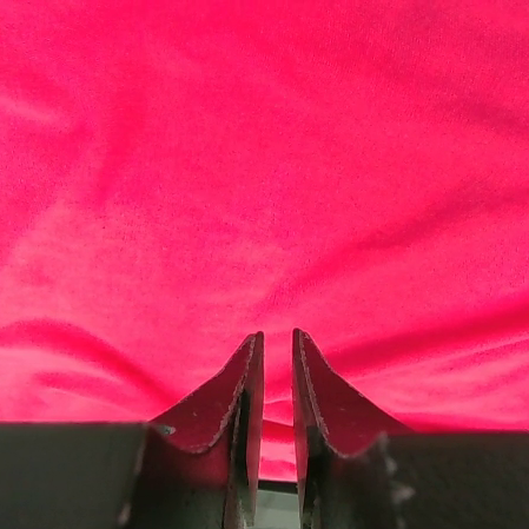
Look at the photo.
1. In this picture, how far from the camera is the red cloth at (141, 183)? Roughly is fine.
Around 7 inches.
2. How much left-right adjustment before the fingers are lined up with the red cloth? Roughly is fine.
From here, 2 inches left.
